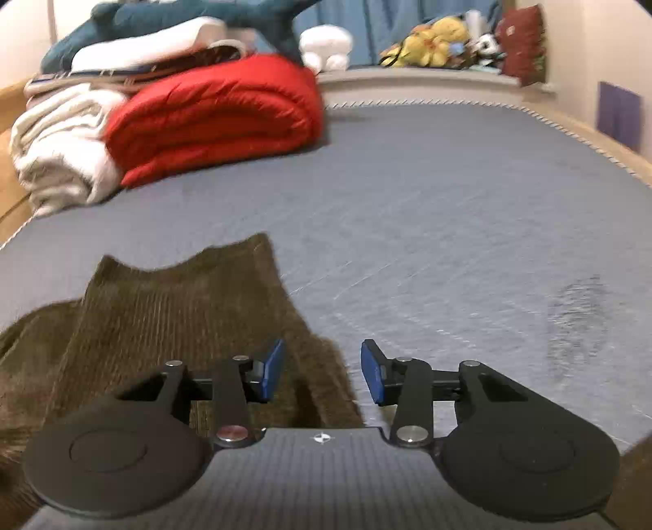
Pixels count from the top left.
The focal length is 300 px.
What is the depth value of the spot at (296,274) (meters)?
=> approximately 0.309 meters
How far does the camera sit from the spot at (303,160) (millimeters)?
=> approximately 617 millimeters
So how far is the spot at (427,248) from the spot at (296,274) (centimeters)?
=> approximately 14.1 centimeters
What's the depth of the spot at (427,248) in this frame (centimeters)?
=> approximately 31.2 centimeters
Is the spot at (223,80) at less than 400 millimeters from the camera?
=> no
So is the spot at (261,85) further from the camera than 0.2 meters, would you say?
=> yes
